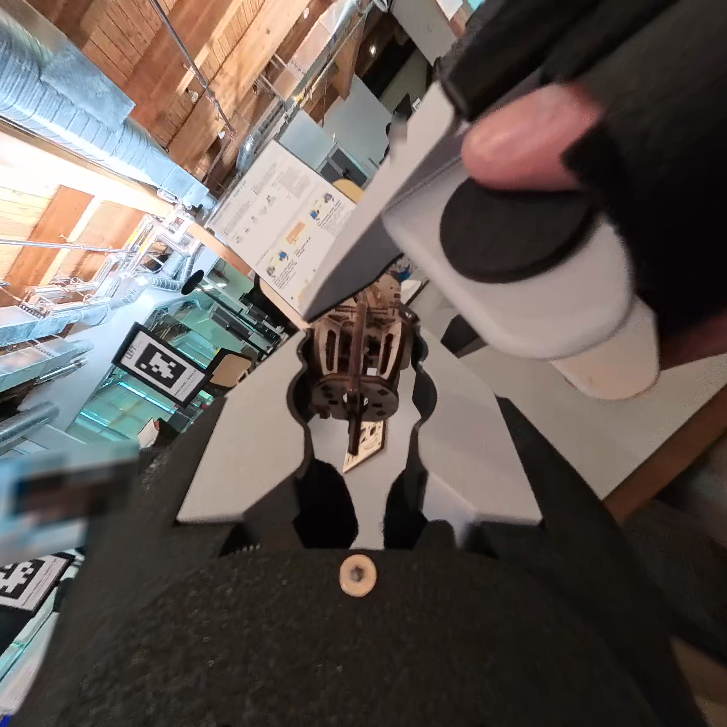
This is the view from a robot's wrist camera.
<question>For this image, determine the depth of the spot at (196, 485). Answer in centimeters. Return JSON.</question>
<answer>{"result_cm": 6.8}</answer>
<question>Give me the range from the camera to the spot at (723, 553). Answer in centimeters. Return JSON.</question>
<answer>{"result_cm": 22.2}</answer>
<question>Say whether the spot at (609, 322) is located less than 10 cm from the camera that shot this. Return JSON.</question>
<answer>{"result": true}</answer>
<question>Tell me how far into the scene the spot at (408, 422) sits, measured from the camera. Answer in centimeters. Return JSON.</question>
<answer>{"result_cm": 42.2}</answer>
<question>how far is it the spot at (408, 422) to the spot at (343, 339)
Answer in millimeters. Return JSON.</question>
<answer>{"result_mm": 320}</answer>
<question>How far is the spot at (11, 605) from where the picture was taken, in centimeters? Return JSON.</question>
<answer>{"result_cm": 125.1}</answer>
